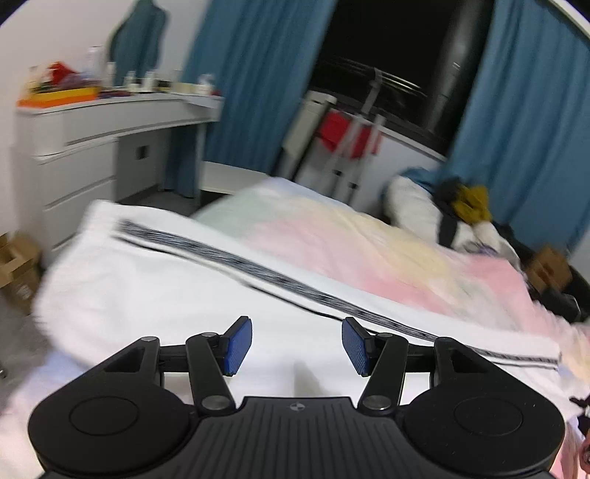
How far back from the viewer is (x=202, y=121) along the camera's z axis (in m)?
1.43

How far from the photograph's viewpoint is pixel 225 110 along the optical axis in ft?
5.30

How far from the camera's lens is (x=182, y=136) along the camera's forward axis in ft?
5.67

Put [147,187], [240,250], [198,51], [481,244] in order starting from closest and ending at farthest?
[240,250] < [481,244] < [198,51] < [147,187]

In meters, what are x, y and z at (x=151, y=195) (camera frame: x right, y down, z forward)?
(-1.081, -0.472, 1.834)

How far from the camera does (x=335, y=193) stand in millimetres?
1654

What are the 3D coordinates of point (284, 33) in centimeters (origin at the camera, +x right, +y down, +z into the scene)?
(-6.9, -138.2, 128.0)

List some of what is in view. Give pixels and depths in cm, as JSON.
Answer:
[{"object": "pastel bedspread", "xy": [369, 243], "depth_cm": 59.8}, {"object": "white dresser", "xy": [85, 147], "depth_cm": 73.9}, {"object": "white garment", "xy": [155, 280], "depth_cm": 25.5}]

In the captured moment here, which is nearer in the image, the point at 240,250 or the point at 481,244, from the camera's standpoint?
the point at 240,250

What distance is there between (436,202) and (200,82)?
1.58 m

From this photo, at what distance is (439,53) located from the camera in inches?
49.11

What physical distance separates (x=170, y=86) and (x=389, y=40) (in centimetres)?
139.7

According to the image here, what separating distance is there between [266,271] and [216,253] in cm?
6.4

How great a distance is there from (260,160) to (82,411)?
182.9cm

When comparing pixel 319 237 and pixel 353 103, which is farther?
pixel 353 103

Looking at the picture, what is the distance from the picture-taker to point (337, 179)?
5.282ft

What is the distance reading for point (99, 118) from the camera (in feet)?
2.41

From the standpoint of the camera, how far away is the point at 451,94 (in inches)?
54.15
